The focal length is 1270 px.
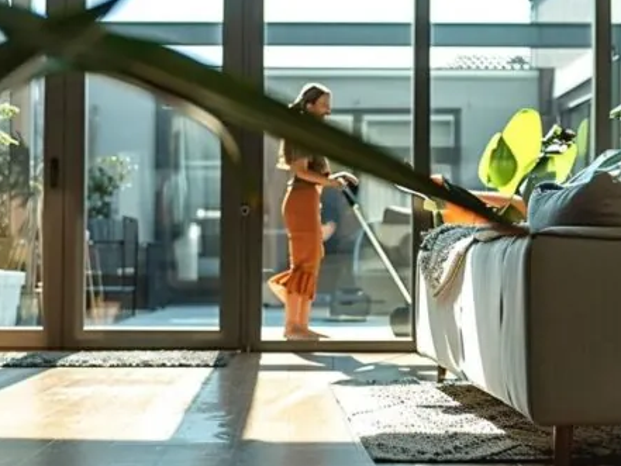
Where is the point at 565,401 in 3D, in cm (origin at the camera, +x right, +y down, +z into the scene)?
(56, 37, 276)

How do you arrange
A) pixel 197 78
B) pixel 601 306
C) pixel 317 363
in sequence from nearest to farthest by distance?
1. pixel 197 78
2. pixel 601 306
3. pixel 317 363

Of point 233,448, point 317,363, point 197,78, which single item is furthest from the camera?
point 317,363

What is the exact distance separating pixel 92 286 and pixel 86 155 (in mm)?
674

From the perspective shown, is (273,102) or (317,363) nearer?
(273,102)

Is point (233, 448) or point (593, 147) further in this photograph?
point (593, 147)

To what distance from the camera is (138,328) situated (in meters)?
6.64

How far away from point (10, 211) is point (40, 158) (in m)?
0.31

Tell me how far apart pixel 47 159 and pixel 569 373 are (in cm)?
437

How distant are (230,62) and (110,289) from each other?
1322 mm

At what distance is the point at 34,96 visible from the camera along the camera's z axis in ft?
22.1

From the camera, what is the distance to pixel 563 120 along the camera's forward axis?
21.8ft

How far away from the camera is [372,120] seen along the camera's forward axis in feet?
21.9

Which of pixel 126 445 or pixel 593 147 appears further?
pixel 593 147

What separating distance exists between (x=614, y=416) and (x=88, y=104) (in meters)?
4.44

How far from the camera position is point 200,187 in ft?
21.9

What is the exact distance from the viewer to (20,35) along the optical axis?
13.3 inches

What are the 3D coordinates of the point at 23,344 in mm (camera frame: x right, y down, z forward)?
(-1458, 566, 6607)

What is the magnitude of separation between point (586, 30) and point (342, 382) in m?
2.64

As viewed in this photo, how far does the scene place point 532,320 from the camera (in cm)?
277

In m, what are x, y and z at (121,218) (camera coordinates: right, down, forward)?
(-0.97, -0.07, 6.63)

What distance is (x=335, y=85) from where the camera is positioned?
6.65 m

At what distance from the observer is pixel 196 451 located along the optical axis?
3306 mm
